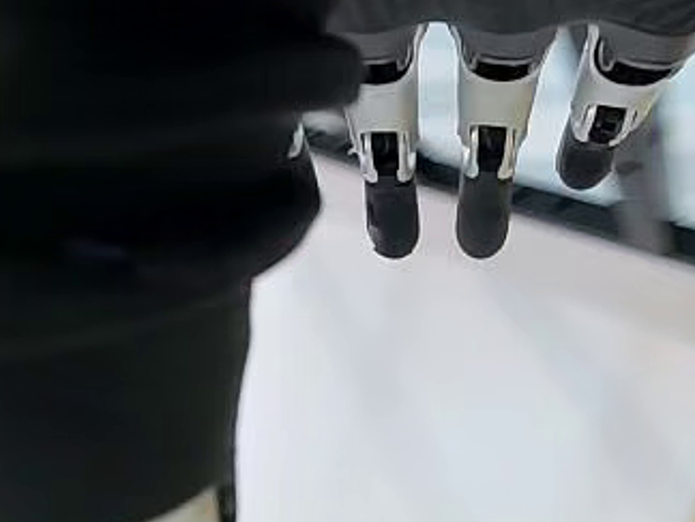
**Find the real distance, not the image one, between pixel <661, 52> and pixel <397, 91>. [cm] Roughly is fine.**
5 centimetres.

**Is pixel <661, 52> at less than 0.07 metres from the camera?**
No.

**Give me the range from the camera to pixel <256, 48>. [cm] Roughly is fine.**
5 centimetres.

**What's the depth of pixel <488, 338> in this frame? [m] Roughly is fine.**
0.43 metres.

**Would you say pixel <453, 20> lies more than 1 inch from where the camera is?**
Yes.

